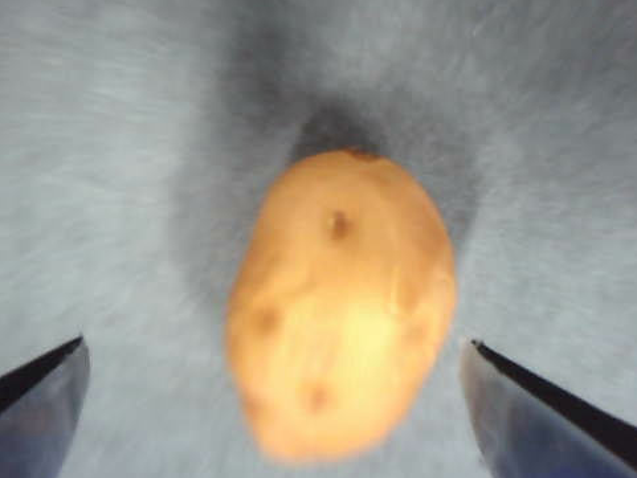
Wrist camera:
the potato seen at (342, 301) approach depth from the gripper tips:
2.5 centimetres
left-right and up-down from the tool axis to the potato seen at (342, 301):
Right: 1.5 centimetres, then up: 0.0 centimetres
